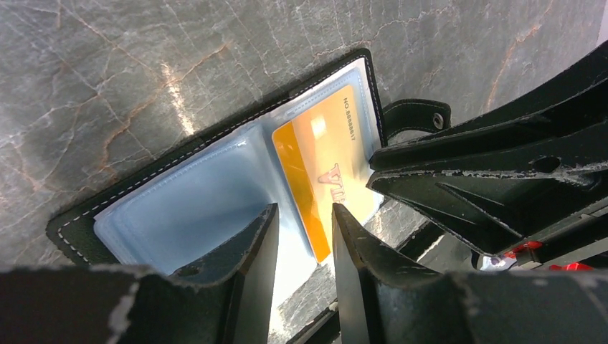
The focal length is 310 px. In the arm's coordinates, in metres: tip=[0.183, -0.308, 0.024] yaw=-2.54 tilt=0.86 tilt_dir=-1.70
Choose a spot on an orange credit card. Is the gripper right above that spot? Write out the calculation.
Orange credit card: at (317, 141)
Going straight down, the gripper lands at: (295, 206)
Error right in the picture ≈ 0.013 m
Error up in the picture ≈ 0.032 m
Picture right, in the arm's axes = (cos(yaw), sin(yaw)) = (cos(-2.54), sin(-2.54)) = (-0.824, -0.566)
Picture up, in the arm's axes = (-sin(yaw), cos(yaw)) = (0.566, -0.824)
Move = error right * picture right + error up * picture up = 0.013 * (-0.824, -0.566) + 0.032 * (0.566, -0.824) = (0.007, -0.034) m
New position = tip + move = (0.183, -0.308) + (0.007, -0.034) = (0.190, -0.342) m
Distance to move = sqrt(0.007^2 + (-0.034)^2) = 0.035 m
Lined up (within 0.02 m)? 0.035 >= 0.02, so no
